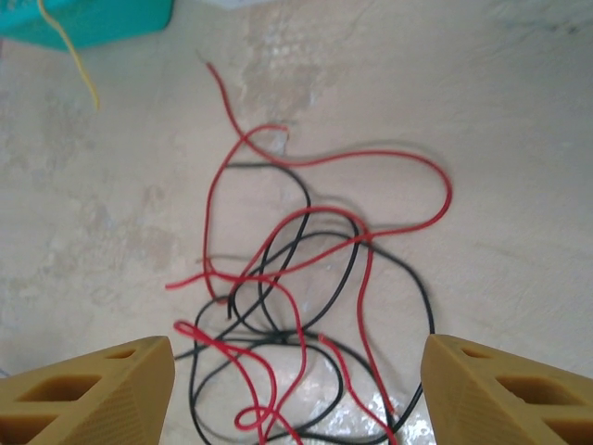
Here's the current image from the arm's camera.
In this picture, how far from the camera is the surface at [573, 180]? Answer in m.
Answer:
Approximately 0.202 m.
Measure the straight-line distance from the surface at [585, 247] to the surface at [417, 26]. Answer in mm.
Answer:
Approximately 176 mm.
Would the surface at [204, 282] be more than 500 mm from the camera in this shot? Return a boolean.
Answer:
False
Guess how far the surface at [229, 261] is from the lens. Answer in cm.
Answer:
Approximately 31.2 cm.
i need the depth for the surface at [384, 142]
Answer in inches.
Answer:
Approximately 10.1 in.
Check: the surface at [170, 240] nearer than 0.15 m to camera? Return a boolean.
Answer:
False
